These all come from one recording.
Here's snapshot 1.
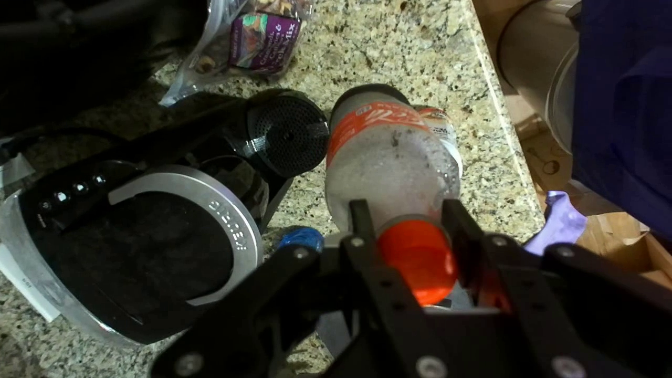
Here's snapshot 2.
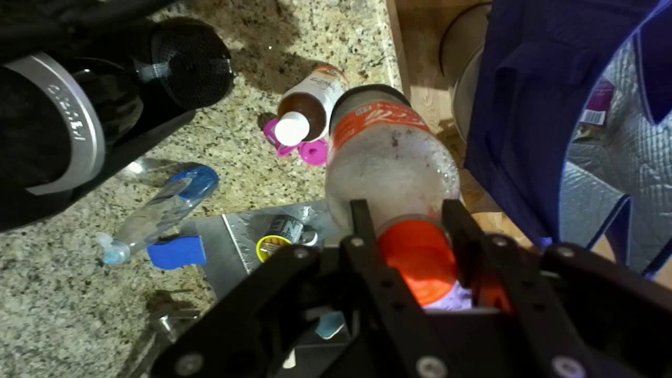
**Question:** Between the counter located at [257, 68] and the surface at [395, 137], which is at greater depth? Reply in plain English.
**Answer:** I'd go with the counter located at [257, 68].

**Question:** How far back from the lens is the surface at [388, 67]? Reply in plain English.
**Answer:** I'd say 55.6 cm.

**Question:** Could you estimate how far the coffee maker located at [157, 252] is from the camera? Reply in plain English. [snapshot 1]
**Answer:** Looks like 33.0 cm.

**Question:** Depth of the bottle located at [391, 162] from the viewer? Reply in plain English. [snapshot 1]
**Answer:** 17.8 cm from the camera.

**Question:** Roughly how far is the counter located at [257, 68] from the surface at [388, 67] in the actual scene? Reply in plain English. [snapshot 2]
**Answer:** My estimate is 19.8 cm.

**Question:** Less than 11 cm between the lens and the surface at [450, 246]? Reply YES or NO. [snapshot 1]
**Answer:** NO

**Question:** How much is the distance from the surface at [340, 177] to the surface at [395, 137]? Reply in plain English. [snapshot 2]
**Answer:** The distance is about 3.3 cm.

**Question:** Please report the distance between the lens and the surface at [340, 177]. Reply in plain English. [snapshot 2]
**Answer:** Looks like 18.7 cm.

